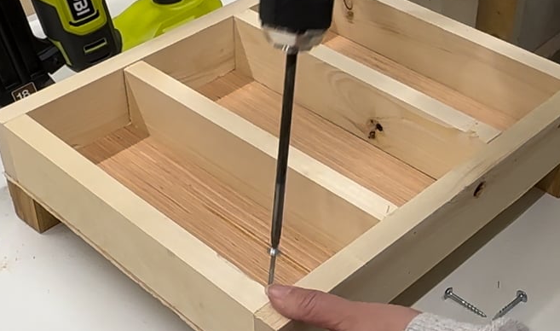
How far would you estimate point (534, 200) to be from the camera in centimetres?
80

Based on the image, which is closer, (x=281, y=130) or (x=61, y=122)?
(x=281, y=130)

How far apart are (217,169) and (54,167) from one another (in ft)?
0.55

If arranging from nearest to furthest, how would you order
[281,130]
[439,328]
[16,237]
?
1. [439,328]
2. [281,130]
3. [16,237]

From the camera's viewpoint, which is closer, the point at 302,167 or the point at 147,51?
the point at 302,167

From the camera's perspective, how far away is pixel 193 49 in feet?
2.96

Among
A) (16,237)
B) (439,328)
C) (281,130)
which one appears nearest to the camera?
(439,328)

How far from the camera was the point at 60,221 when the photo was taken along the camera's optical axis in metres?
0.77

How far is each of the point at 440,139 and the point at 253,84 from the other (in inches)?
10.4

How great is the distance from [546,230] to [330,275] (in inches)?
11.4

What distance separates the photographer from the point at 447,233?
0.66m

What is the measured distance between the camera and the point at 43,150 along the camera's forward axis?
0.70 m

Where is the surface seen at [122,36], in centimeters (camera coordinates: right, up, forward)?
(-20, 16, 100)

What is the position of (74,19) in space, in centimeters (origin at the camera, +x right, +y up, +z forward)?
(-23, 16, 89)

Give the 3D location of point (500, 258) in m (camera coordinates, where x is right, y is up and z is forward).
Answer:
(0.21, -0.09, 0.73)

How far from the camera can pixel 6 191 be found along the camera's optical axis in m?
0.85

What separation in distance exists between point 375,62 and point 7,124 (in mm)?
415

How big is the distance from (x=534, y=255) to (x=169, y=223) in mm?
345

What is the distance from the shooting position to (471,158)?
2.26ft

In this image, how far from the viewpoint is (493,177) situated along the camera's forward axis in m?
0.68

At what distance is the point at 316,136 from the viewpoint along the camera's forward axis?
85 centimetres

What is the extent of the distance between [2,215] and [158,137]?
174 millimetres

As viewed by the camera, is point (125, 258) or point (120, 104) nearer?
point (125, 258)
